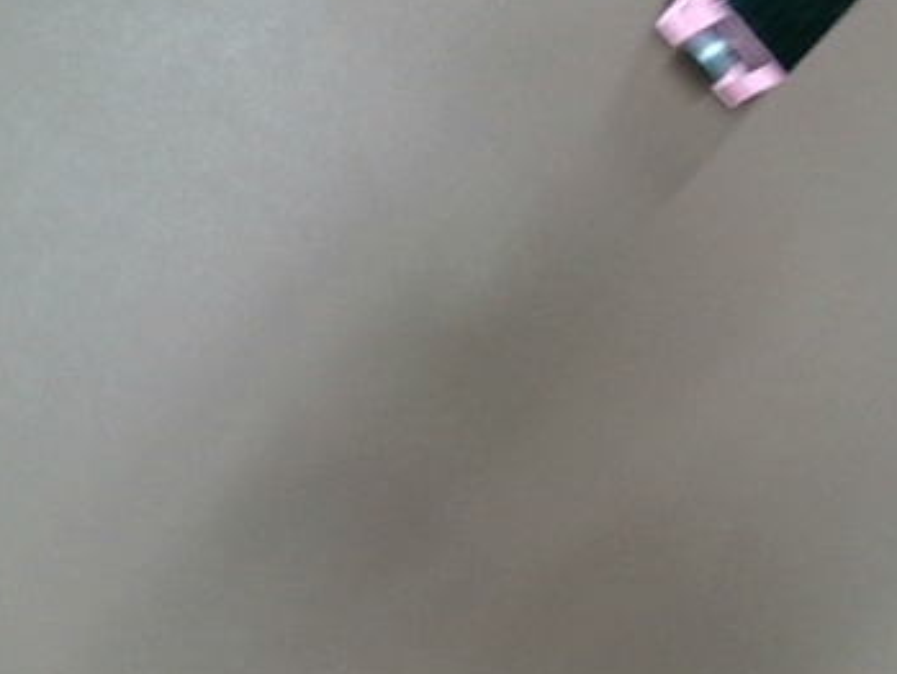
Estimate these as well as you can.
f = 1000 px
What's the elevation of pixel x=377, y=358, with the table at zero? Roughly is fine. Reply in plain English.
Its height is 0 cm.
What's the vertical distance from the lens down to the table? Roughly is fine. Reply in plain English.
The camera is at 41 cm.
